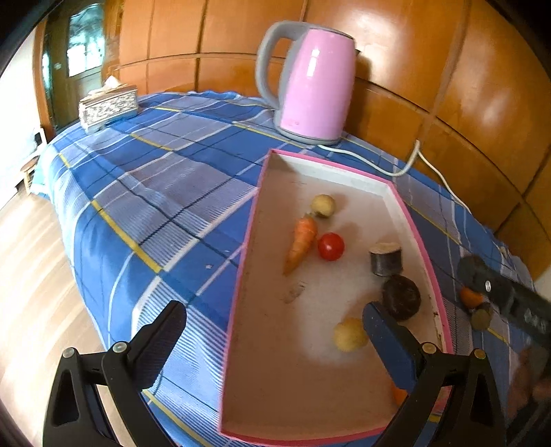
### What's the depth of the pink tray at (x=241, y=275) in this frame? Tell me briefly.
Maybe 143 mm.

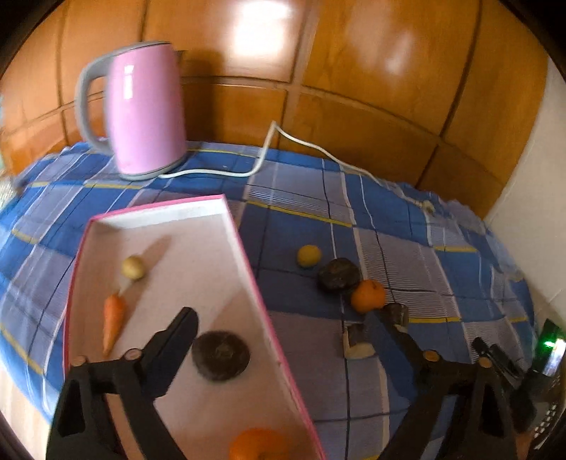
### What's the depth of the pink tray at (x=244, y=263) in this frame? Tell me briefly.
Maybe 198 mm.

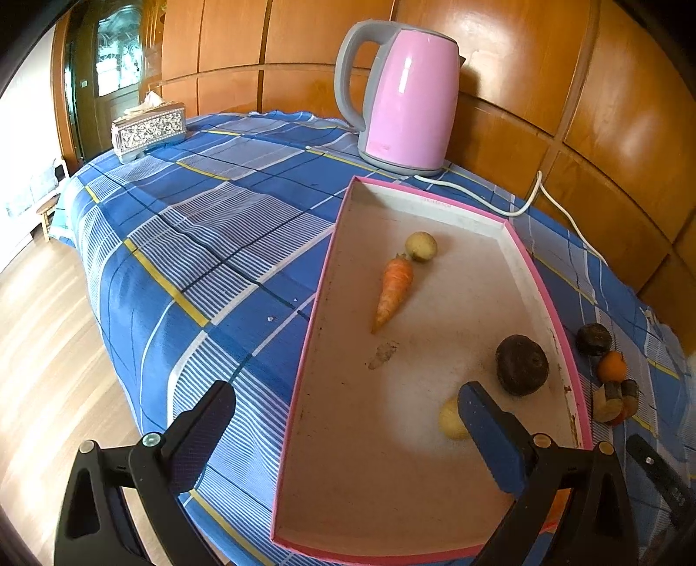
### What's the depth of the carrot at (x=394, y=292) in this frame? Tell me briefly.
Maybe 177 mm.

